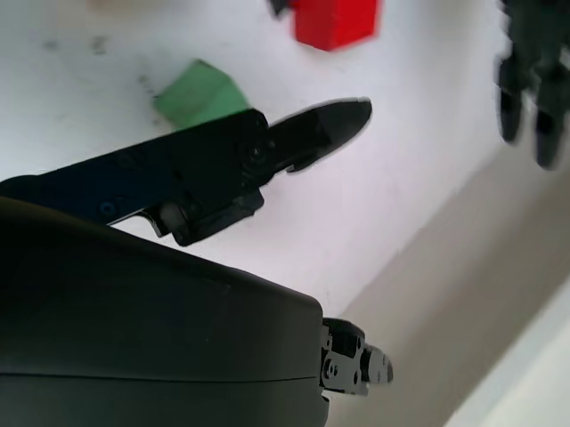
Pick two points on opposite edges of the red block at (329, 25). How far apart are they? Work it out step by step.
Physical span ≈ 6.2 cm
Edge pixels: (295, 25), (377, 25)
Span in the image = 377 − 295 = 82 px
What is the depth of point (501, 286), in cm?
68.3
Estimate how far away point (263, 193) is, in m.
0.358
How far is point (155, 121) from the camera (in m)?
0.243
